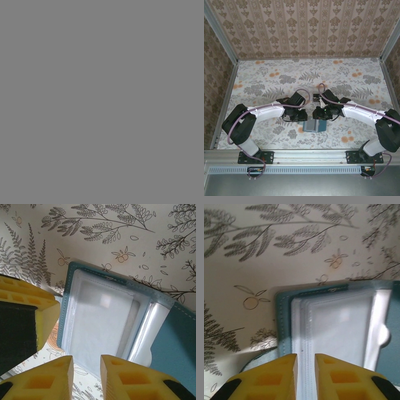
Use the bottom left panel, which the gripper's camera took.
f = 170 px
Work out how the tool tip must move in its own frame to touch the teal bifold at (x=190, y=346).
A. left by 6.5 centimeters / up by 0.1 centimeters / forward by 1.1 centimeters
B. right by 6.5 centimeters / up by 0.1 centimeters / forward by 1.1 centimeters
B
